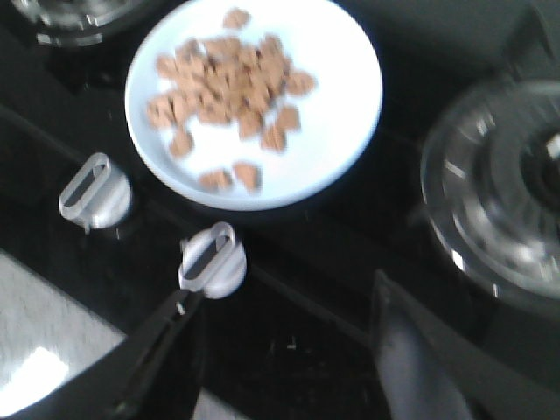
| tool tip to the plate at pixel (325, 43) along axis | 0.26 m |
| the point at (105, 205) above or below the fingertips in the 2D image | above |
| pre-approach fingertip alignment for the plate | 0.03 m to the right, 0.07 m up |
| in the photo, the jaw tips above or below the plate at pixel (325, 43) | below |
